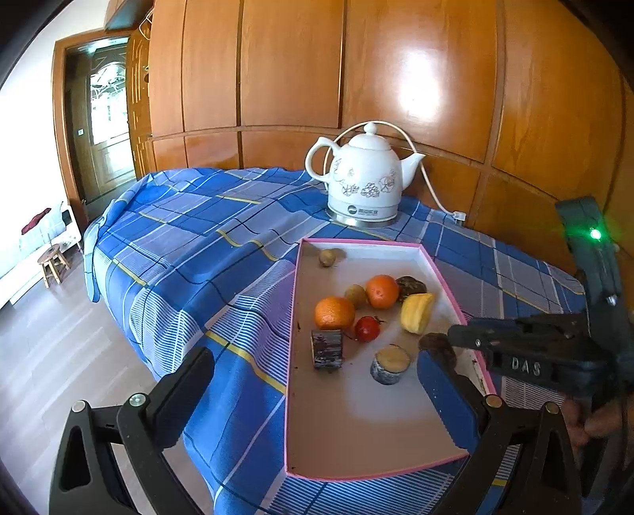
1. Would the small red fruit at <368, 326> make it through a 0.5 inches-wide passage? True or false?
false
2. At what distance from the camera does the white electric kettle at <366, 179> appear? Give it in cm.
40.1 centimeters
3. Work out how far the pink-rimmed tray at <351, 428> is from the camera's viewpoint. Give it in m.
0.174 meters
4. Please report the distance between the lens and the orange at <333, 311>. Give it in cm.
23.2 centimeters
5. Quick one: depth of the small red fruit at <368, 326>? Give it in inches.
9.3 inches
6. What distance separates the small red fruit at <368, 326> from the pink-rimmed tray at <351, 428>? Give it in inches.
4.0 inches
